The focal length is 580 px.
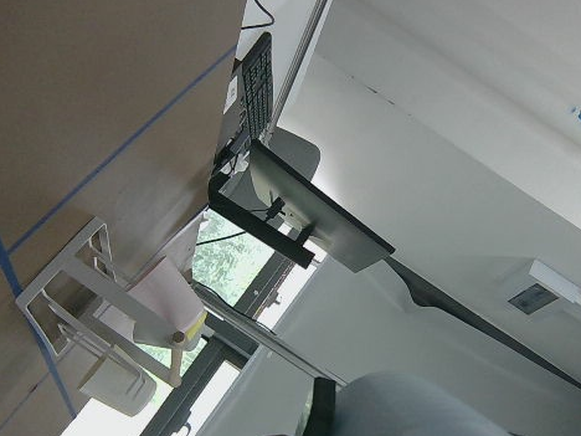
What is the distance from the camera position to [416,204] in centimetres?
269.5

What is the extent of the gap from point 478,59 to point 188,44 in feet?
6.632

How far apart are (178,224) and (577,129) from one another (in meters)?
1.921

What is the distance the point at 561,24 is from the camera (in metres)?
2.468

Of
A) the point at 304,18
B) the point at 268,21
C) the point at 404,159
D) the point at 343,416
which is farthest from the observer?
the point at 404,159

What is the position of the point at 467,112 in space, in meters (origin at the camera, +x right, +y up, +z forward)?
(0.741, 0.442, 2.414)

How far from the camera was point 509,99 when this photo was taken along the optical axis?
2429mm

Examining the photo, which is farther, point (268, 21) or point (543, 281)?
point (543, 281)

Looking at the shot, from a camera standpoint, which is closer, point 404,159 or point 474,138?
point 474,138

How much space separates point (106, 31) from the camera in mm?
491

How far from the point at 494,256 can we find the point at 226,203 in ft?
5.832

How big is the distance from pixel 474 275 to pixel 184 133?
2.321 meters

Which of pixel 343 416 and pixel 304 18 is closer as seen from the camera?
pixel 343 416

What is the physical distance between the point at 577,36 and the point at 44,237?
2509 millimetres

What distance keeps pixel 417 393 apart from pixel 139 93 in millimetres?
472

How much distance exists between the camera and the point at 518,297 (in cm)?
267.2

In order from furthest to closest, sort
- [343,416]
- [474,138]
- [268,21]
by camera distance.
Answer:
[474,138] > [268,21] > [343,416]

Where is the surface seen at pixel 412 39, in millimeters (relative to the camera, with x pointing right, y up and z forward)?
(528, 770, 2509)

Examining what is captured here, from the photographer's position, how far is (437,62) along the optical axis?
248.5cm

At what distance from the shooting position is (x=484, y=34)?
8.371 ft

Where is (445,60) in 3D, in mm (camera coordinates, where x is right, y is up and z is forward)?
(664, 677, 2490)

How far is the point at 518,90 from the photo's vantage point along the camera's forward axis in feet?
7.777

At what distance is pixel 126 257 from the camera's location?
89.1 centimetres
